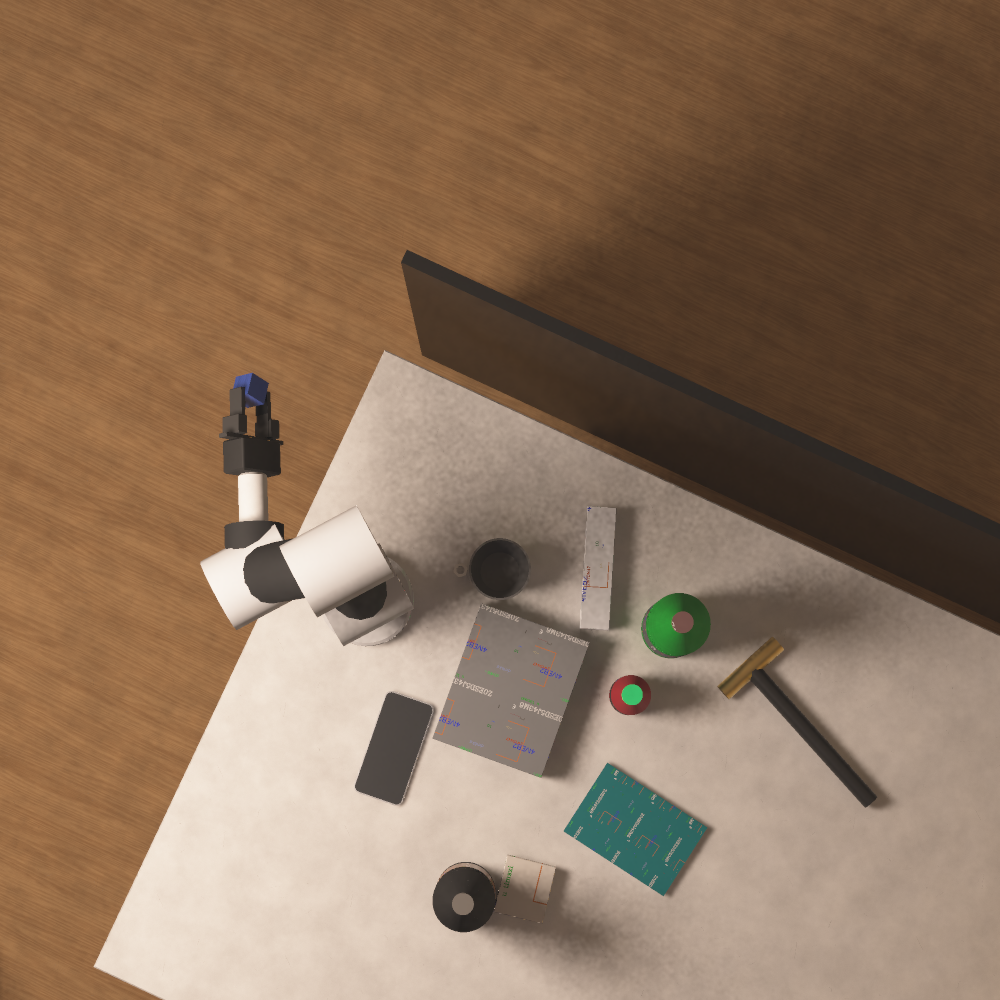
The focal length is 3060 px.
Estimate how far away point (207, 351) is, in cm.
544.7
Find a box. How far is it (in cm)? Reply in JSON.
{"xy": [524, 889], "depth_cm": 449.9}
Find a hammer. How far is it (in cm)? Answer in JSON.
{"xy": [793, 716], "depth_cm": 451.9}
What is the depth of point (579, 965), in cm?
451.9
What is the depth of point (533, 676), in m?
4.49
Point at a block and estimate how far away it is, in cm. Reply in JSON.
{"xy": [252, 389], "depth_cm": 420.8}
